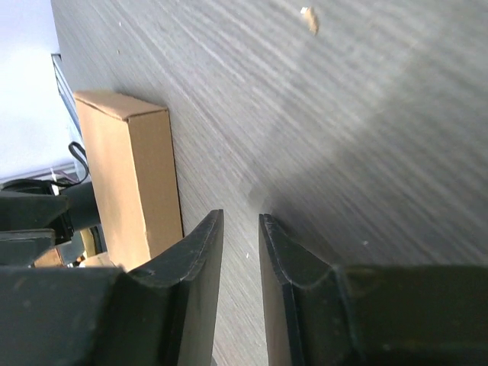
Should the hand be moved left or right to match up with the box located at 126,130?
Left

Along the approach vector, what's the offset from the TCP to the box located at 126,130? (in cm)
7.0 cm

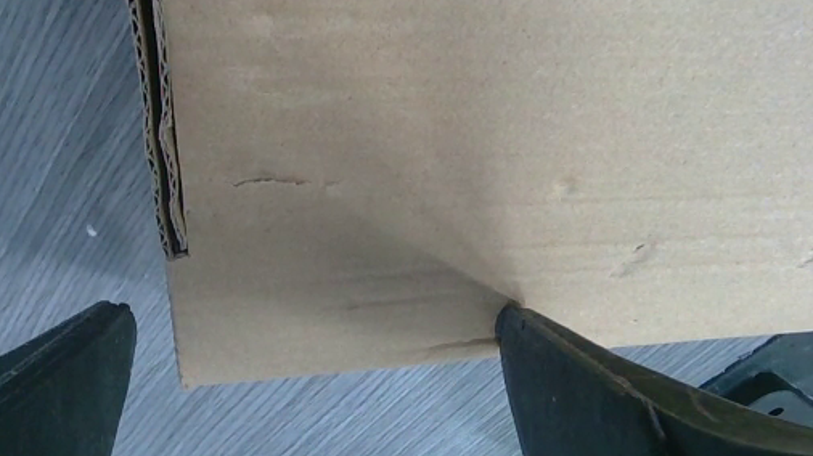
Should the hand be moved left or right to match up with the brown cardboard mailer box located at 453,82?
Right

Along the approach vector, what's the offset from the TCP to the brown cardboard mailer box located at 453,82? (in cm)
0.7 cm

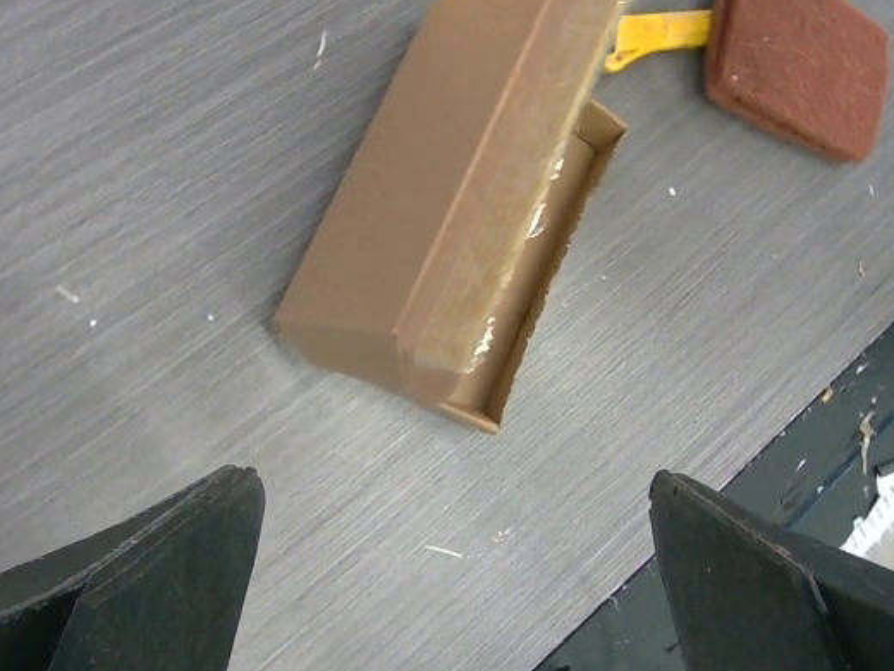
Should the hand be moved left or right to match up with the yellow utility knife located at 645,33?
Right

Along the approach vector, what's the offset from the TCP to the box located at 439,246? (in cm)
11.8 cm

